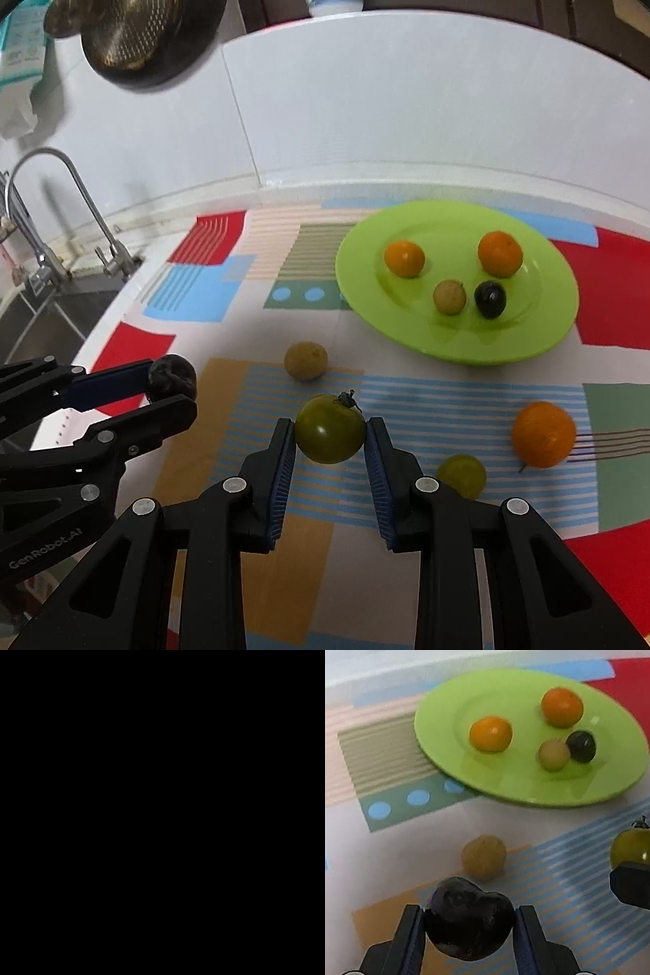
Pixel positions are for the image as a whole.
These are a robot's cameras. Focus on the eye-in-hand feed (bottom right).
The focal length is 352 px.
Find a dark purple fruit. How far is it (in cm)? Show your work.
Position in the image: (469, 925)
Edges: (426, 904), (506, 939)
Apparent size = √((506 − 426)² + (939 − 904)²) = 87 px
True size ≈ 2.9 cm
Distance = focal length × true size / apparent size = 352 × 2.9 / 87 = 11.7 cm
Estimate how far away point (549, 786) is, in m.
0.262
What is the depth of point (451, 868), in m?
0.227
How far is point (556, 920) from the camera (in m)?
0.203
